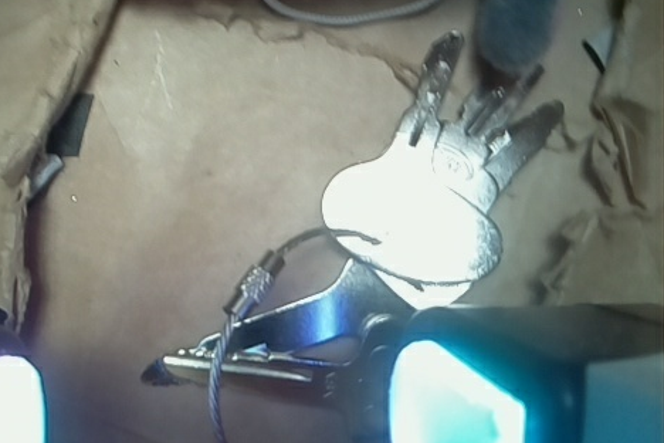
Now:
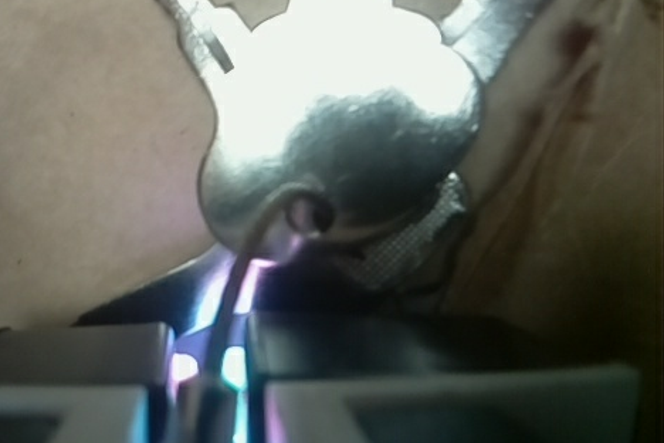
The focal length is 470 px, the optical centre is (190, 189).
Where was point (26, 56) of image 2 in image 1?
[217, 214]
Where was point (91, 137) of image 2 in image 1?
[254, 271]
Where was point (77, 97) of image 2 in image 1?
[248, 244]
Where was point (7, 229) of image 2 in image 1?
[182, 328]
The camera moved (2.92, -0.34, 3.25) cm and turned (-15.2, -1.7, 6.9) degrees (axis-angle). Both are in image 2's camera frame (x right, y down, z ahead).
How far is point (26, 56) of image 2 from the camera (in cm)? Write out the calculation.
In image 1: (217, 214)
Lens distortion: small
Corrected for the turn = (217, 214) rotated by (15.2, 1.7, -6.9) degrees = (227, 84)
Disparity in x = 227 - 26 = 201 px
Pixels from centre = 227 - 190 = 37 px
Depth = (focal length * move right - pixels from centre * move ahead) / disparity = (470 * 2.92 - 37 * 3.25) / 201 = (1372.4 - 120.25) / 201 = 1252.15 / 201 = 6.2 cm
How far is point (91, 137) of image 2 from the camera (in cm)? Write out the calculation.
In image 1: (254, 271)
Lens distortion: small
Corrected for the turn = (254, 271) rotated by (15.2, 1.7, -6.9) degrees = (270, 137)
Disparity in x = 270 - 91 = 179 px
Pixels from centre = 270 - 190 = 80 px
Depth = (focal length * move right - pixels from centre * move ahead) / disparity = (470 * 2.92 - 80 * 3.25) / 179 = (1372.4 - 260) / 179 = 1112.4 / 179 = 6.2 cm
